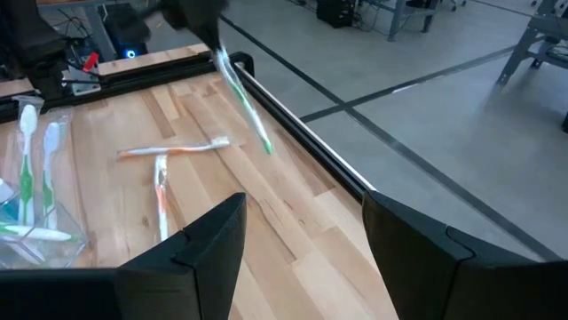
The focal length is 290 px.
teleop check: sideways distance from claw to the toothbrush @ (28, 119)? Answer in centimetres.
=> left: 28.5 cm
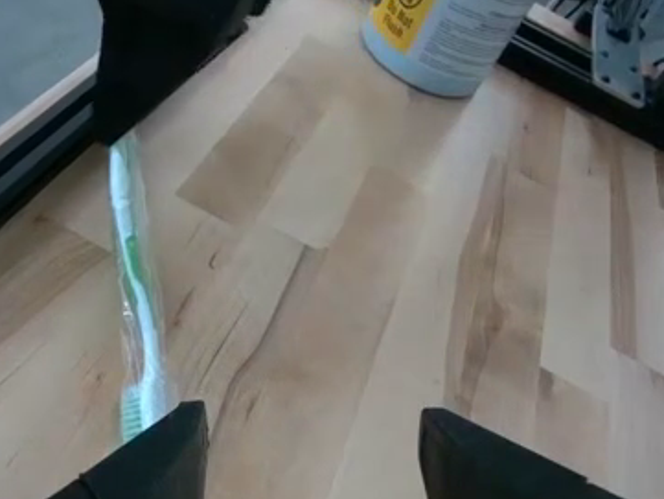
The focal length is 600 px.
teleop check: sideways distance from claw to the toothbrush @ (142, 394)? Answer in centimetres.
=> left: 5.7 cm
